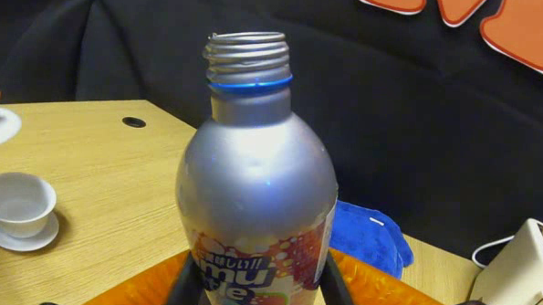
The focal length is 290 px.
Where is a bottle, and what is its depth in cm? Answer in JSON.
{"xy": [255, 194], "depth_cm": 8.1}
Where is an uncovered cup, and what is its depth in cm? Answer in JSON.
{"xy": [16, 202], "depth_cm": 20.4}
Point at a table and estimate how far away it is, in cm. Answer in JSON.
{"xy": [109, 194], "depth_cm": 31.7}
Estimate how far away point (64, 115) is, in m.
0.483
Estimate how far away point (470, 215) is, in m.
0.345
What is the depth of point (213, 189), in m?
0.084
